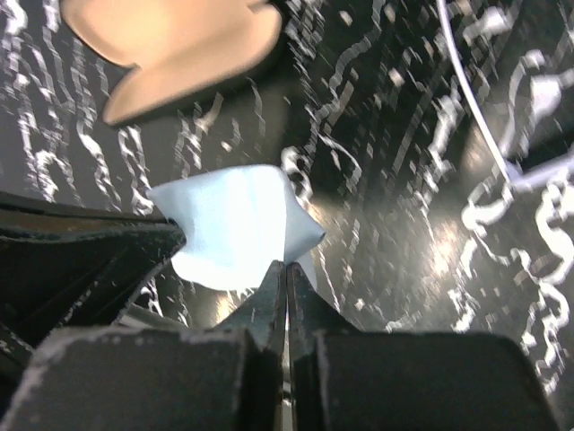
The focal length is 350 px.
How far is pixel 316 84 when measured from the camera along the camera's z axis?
0.24 meters

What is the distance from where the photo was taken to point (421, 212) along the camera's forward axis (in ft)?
0.77

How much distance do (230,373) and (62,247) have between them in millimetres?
124

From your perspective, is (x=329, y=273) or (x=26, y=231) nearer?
(x=26, y=231)

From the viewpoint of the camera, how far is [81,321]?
144mm

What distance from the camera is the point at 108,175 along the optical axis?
0.35 metres

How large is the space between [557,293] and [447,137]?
11.9 cm

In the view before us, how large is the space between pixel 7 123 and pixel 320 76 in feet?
1.20

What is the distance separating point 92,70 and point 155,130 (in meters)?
0.08

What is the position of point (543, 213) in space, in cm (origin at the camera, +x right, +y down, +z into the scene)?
(15.0, -0.4, 20.7)

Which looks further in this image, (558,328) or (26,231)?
(558,328)

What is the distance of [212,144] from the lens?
0.29 meters

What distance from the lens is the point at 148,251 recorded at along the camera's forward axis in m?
0.17

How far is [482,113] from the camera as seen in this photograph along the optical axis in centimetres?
20.3

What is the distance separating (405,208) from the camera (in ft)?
0.79

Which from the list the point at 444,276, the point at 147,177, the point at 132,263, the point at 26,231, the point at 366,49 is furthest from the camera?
the point at 147,177

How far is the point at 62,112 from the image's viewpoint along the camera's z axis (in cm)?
34.5

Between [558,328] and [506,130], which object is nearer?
[506,130]

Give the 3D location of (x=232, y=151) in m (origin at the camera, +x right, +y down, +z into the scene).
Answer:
(-0.046, -0.054, 0.280)

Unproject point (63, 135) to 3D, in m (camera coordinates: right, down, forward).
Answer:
(-0.232, -0.086, 0.355)

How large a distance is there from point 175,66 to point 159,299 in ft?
0.77

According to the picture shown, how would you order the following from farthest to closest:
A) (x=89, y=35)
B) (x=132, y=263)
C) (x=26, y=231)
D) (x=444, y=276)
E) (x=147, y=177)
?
(x=147, y=177) > (x=89, y=35) > (x=444, y=276) > (x=132, y=263) > (x=26, y=231)

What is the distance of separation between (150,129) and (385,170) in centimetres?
20.5
